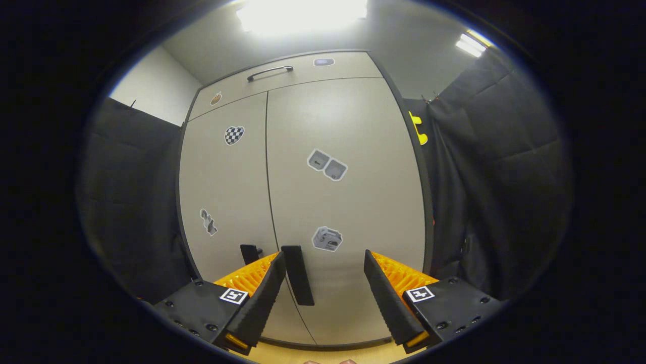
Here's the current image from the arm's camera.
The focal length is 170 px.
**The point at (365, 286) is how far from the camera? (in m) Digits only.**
0.222

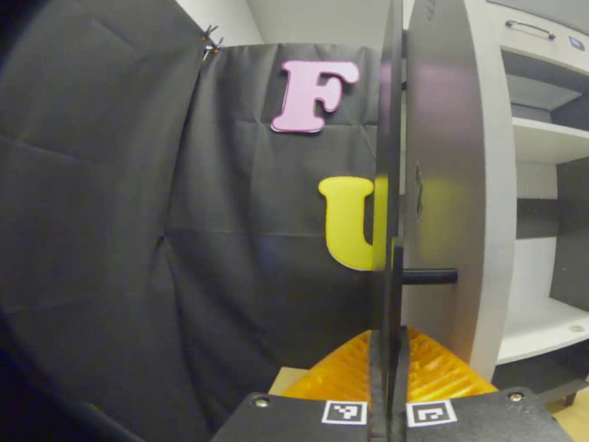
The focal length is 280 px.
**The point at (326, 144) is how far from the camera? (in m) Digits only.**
0.858

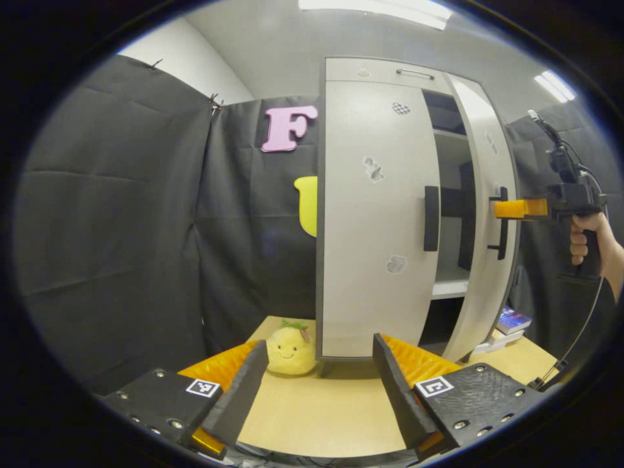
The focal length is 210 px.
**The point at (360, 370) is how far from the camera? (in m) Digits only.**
0.564

